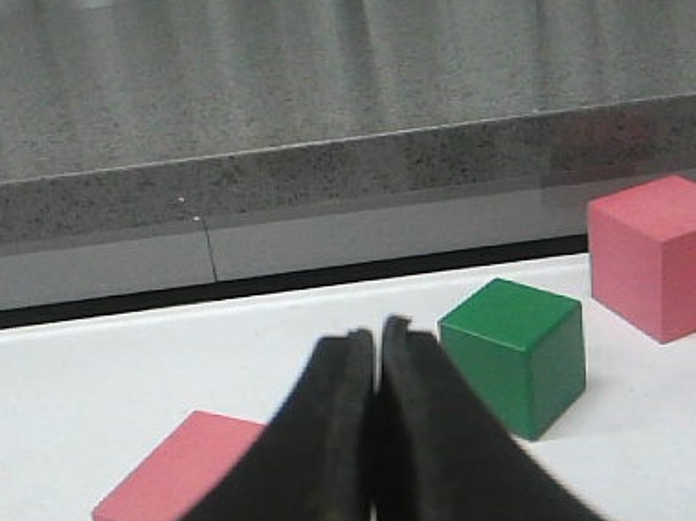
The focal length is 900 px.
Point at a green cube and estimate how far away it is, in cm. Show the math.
Location: (513, 338)
Edges: (477, 292), (574, 400)
Apparent size = √((574 − 477)² + (400 − 292)²) = 145 px
True size ≈ 6.5 cm
Distance = focal length × true size ÷ apparent size = 900 × 6.5 ÷ 145 = 40.3 cm
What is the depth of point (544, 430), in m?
0.404
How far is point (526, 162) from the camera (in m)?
0.529
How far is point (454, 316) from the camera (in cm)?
41.6
